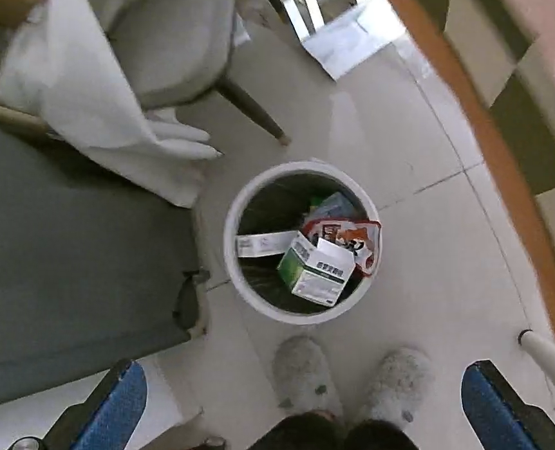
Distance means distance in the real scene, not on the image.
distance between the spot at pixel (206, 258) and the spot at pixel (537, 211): 76.5 cm
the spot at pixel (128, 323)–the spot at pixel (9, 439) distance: 30.7 cm
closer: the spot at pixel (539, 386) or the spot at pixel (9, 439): the spot at pixel (9, 439)
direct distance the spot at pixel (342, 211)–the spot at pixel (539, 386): 59.1 cm
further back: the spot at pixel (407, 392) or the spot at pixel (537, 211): the spot at pixel (407, 392)
